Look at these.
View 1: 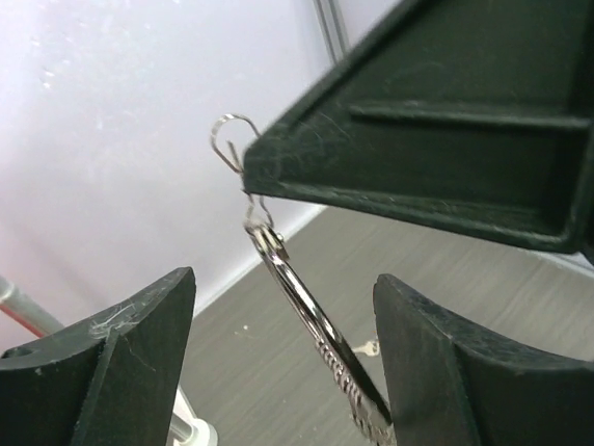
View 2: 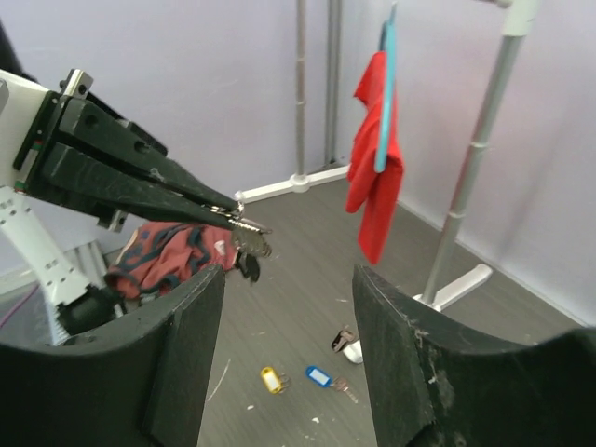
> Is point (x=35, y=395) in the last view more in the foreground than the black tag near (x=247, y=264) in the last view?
Yes
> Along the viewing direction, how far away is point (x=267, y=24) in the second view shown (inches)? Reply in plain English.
The range from the camera to point (x=267, y=24) in the second view shown is 33.3 inches.
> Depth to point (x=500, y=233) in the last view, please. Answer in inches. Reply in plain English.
Along the camera's viewing axis, point (x=500, y=233) in the last view is 30.8 inches out.
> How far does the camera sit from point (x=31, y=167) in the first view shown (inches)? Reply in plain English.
The depth of point (x=31, y=167) in the first view shown is 21.6 inches.
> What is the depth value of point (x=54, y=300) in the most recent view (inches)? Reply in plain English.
Along the camera's viewing axis, point (x=54, y=300) in the most recent view is 21.6 inches out.
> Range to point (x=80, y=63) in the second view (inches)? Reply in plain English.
Looking through the camera, point (x=80, y=63) in the second view is about 27.4 inches away.
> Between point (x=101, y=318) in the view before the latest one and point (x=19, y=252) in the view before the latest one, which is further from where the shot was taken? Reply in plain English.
Looking at point (x=19, y=252) in the view before the latest one and point (x=101, y=318) in the view before the latest one, the one further back is point (x=19, y=252) in the view before the latest one.
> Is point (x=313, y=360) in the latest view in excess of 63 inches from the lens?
No
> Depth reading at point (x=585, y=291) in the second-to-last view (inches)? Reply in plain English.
Looking through the camera, point (x=585, y=291) in the second-to-last view is about 22.0 inches away.
